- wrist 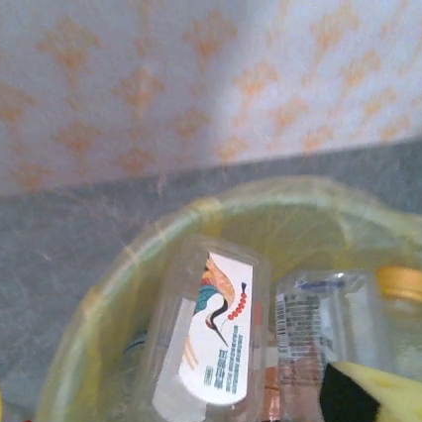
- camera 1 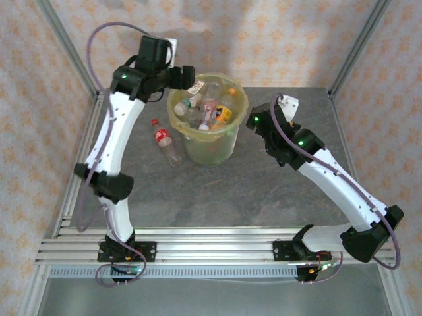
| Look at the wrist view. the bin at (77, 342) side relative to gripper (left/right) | left |
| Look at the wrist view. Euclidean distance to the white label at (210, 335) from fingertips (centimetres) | 9.3 |
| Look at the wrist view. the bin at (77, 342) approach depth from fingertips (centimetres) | 7.4 |
